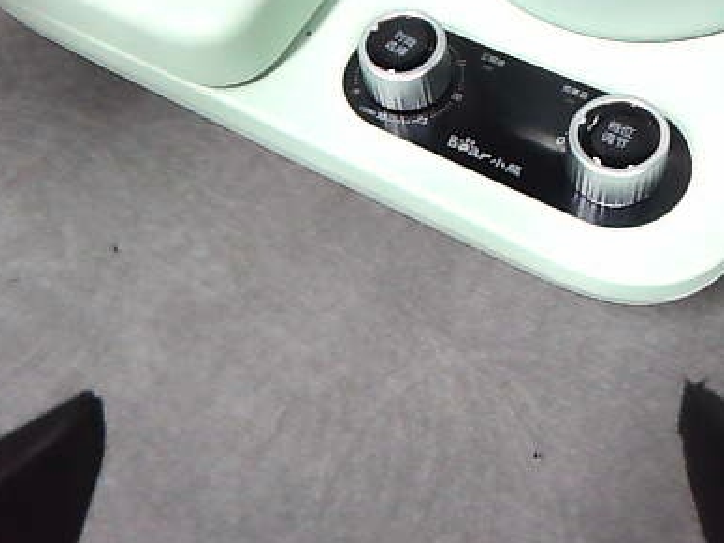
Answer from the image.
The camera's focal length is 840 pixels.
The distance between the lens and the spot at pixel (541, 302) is 33.2 centimeters.
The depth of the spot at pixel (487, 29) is 32.2 centimeters.
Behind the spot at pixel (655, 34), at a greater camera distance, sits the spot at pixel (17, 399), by 5.6 centimeters.
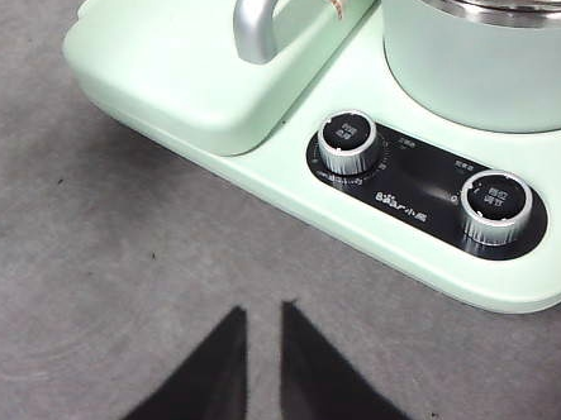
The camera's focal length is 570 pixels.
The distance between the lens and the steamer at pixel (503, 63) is 27.7 centimeters.
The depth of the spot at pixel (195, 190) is 40.9 centimeters.
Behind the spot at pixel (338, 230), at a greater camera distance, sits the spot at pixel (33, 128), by 14.8 centimeters.
